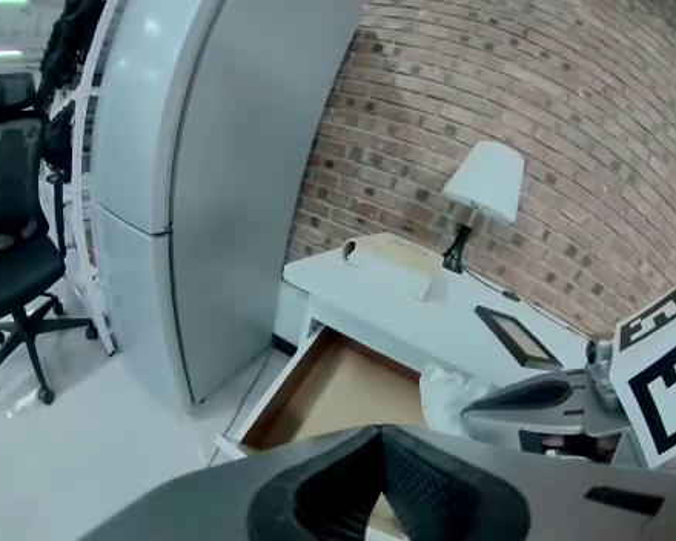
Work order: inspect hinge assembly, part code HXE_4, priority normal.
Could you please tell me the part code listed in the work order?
HXE_4
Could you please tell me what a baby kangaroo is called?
A baby kangaroo is called a joey.
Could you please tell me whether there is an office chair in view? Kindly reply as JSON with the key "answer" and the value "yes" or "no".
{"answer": "yes"}
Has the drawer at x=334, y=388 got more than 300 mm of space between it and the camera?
yes
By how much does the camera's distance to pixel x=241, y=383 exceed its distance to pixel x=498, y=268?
Approximately 207 mm.
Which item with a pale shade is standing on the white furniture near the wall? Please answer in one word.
Lamp
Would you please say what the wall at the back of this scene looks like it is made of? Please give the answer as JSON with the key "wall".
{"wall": "brick"}
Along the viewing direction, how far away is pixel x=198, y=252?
About 594 mm from the camera.
